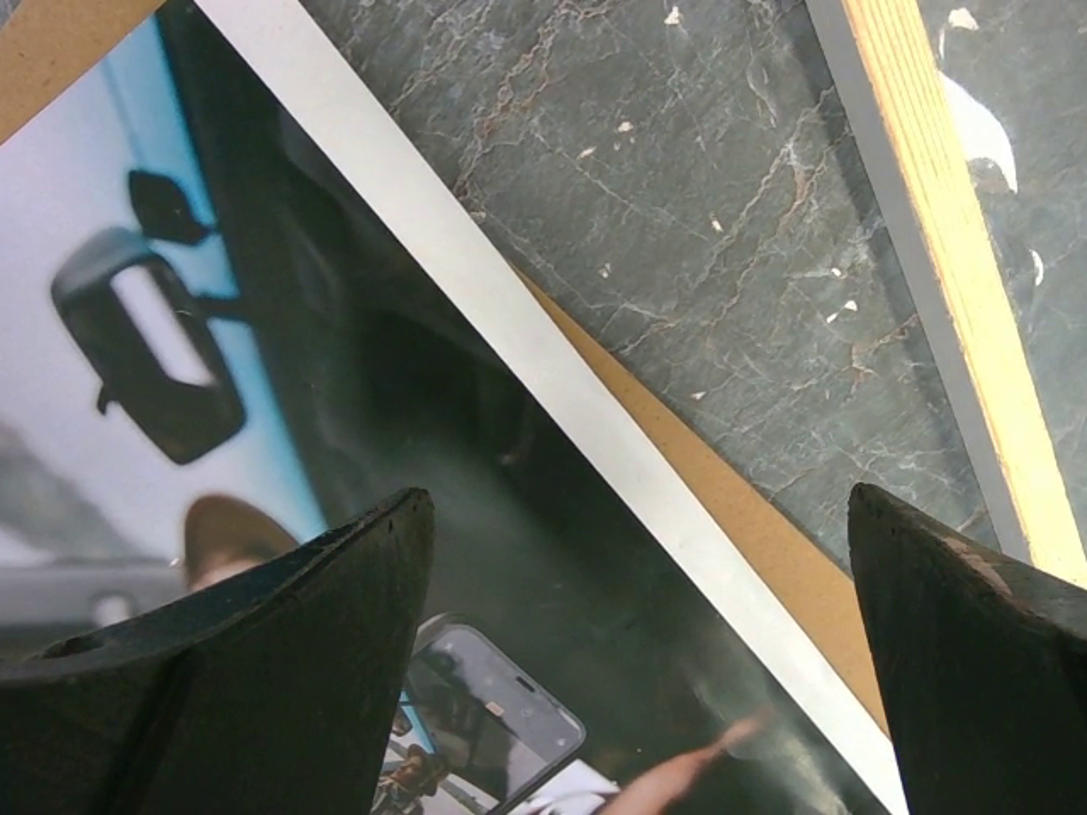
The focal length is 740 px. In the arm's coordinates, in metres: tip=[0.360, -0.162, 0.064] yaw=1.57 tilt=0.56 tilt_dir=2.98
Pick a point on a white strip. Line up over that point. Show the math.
White strip: pixel (277, 38)
Going straight down, the gripper lands at: (620, 418)
Offset right in the picture ~ -0.071 m
Offset up in the picture ~ 0.092 m
Picture right, in the arm's axes = (cos(yaw), sin(yaw)) = (cos(1.57), sin(1.57)) = (0.001, 1.000)
Picture up, in the arm's axes = (-sin(yaw), cos(yaw)) = (-1.000, 0.001)
Move = offset right * picture right + offset up * picture up = -0.071 * (0.001, 1.000) + 0.092 * (-1.000, 0.001) = (-0.092, -0.071) m
Goal = tip + move = (0.360, -0.162) + (-0.092, -0.071) = (0.268, -0.233) m
Length of the move = sqrt((-0.092)**2 + (-0.071)**2) = 0.116 m
Lined up before the move (within 0.02 m)? 0.116 >= 0.02, so no
